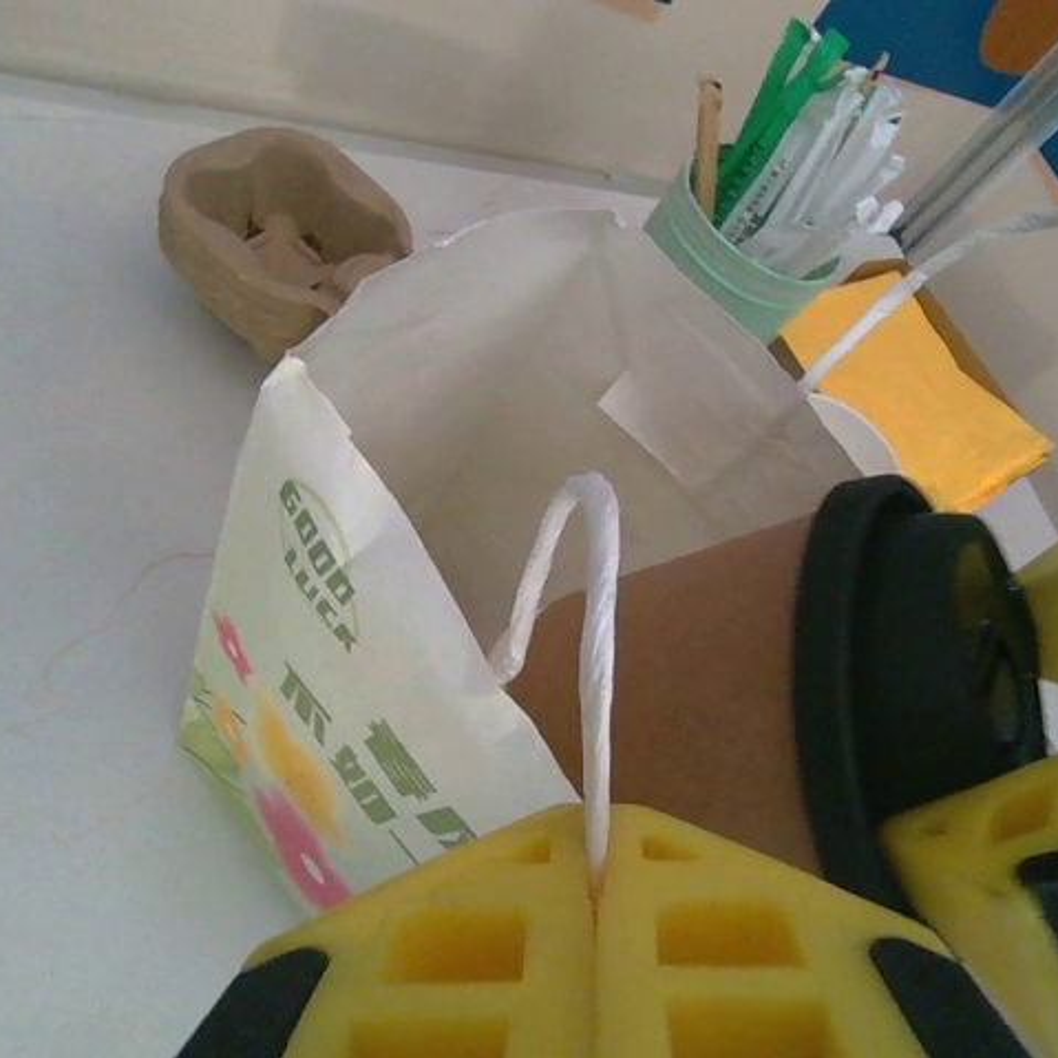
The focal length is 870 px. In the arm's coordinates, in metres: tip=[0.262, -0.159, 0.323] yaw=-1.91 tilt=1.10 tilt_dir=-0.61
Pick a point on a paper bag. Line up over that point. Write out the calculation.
Paper bag: at (354, 643)
Spot straight below the gripper: (225, 1027)
Error right in the image ≈ -0.016 m (measured in the arm's xy plane; from this camera angle, the point appears right of the landing spot)
Error up in the image ≈ 0.054 m
Image right, in the arm's axes = (cos(yaw), sin(yaw)) = (cos(-1.91), sin(-1.91)) = (-0.333, -0.943)
Image up, in the arm's axes = (-sin(yaw), cos(yaw)) = (0.943, -0.333)
Move = error right * image right + error up * image up = -0.016 * (-0.333, -0.943) + 0.054 * (0.943, -0.333) = (0.056, -0.003) m
Target = tip + move = (0.262, -0.159) + (0.056, -0.003) = (0.318, -0.162) m
Distance to move = sqrt(0.056^2 + (-0.003)^2) = 0.056 m
Lined up already (within 0.02 m)? 0.056 >= 0.02, so no
